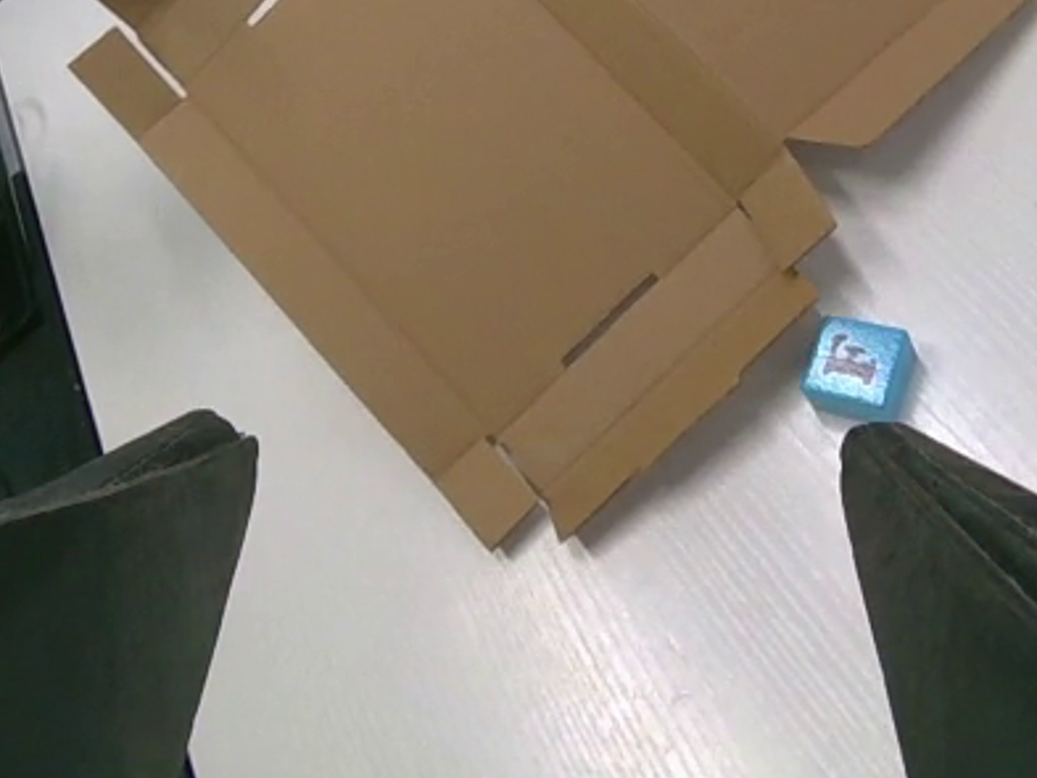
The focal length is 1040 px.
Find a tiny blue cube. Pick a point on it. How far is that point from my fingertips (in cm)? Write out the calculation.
Where the fingertips would meet: at (543, 438), depth ≈ 14.9 cm
Tiny blue cube: at (858, 375), depth ≈ 33.9 cm
Forward = object depth - fingertip depth = 33.9 - 14.9 = 19.0 cm
Right of the fingertips ≈ 10.0 cm
Down from the fingertips ≈ 0.3 cm
Straight-line distance = √(forward² + right² + down²) = √(19.0² + 10.0² + 0.3²) = 21.5 cm
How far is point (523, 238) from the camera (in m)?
0.400
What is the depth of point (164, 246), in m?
0.558
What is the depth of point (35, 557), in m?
0.091
